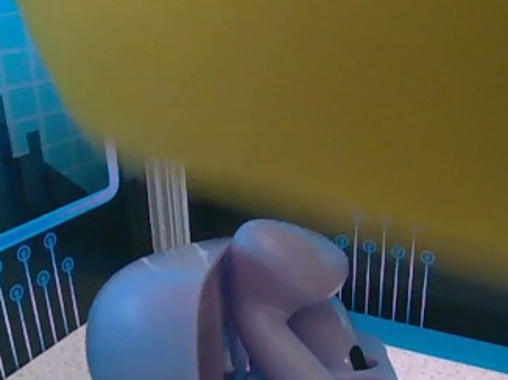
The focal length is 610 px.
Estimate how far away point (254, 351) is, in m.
0.07
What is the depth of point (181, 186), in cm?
82.6
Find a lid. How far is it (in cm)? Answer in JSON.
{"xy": [165, 358], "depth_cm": 5.9}
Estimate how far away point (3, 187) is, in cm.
61.6
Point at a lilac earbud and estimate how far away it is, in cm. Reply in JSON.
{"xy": [287, 270], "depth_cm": 7.3}
